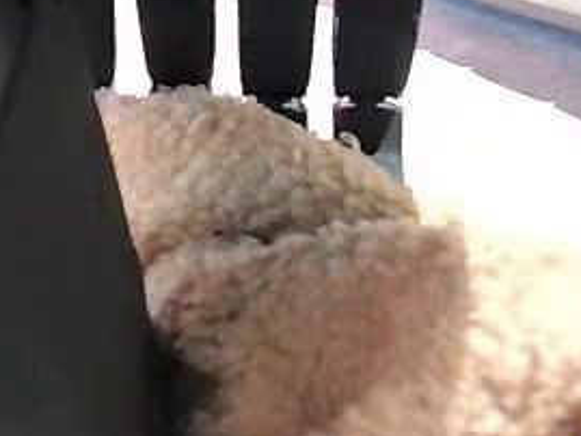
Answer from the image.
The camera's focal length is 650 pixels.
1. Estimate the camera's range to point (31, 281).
0.056 meters from the camera.
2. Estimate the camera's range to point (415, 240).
0.078 meters from the camera.
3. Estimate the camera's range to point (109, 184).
0.066 meters from the camera.
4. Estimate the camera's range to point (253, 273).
0.076 meters from the camera.
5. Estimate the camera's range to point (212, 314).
0.075 meters from the camera.
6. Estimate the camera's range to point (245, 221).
0.084 meters from the camera.
